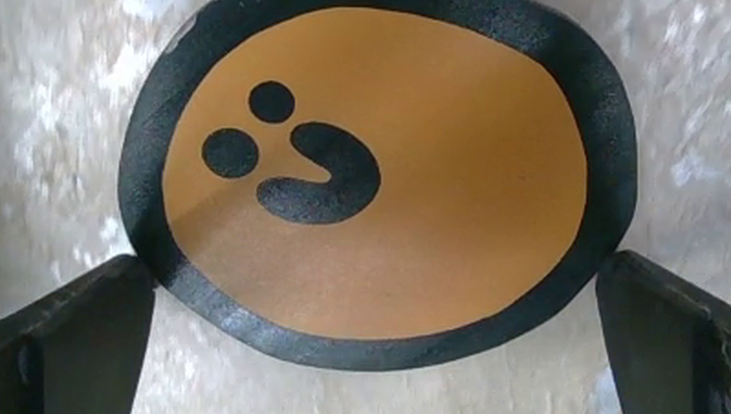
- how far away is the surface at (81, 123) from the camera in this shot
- 0.14 m
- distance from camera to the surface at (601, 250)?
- 0.15 m
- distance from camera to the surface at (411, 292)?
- 0.15 m
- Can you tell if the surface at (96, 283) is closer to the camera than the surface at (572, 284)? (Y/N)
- Y
